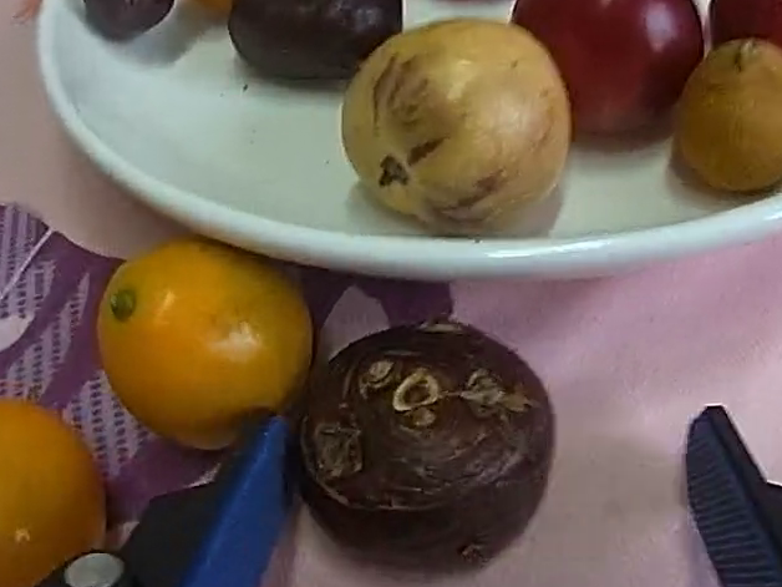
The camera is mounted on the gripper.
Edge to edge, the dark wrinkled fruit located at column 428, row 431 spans 4 centimeters.
